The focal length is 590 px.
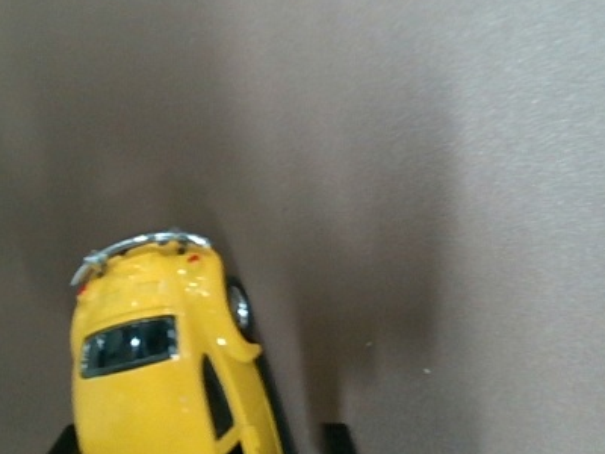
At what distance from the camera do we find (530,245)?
146 mm

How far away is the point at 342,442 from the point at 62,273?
0.301ft

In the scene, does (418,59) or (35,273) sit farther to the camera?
(35,273)

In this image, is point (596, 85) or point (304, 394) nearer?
point (596, 85)

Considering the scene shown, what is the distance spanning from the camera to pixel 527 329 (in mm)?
149

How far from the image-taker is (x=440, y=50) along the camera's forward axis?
0.143 m

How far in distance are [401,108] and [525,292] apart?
0.177 ft

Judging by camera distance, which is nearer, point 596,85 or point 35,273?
point 596,85

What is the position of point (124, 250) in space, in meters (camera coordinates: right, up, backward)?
(-0.048, -0.006, -0.153)

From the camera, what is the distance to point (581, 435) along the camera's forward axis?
15.0 centimetres

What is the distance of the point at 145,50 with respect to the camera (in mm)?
154

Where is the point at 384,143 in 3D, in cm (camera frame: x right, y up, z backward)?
(2.0, 2.1, -14.8)

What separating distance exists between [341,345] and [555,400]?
5.4 cm

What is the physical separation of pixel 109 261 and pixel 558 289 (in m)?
0.112

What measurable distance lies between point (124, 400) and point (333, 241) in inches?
2.54

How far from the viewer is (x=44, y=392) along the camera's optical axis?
0.173m

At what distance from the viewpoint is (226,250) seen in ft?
0.518

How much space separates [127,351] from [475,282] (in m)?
0.086

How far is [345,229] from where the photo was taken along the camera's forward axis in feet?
0.499

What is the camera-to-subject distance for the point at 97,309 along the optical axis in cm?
14.2

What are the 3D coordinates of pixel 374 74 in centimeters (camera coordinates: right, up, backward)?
(1.7, 3.7, -14.6)
